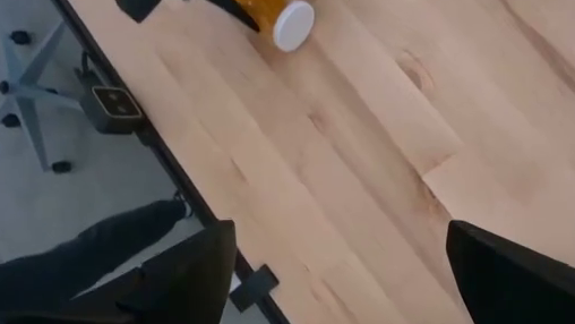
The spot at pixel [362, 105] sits 0.334m from the camera.
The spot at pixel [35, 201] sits 1.784m from the camera.
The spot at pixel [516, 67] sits 0.283m from the camera.
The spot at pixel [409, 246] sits 0.323m from the camera.
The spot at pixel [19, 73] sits 1.595m from the camera.
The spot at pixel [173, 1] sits 0.414m from the camera.
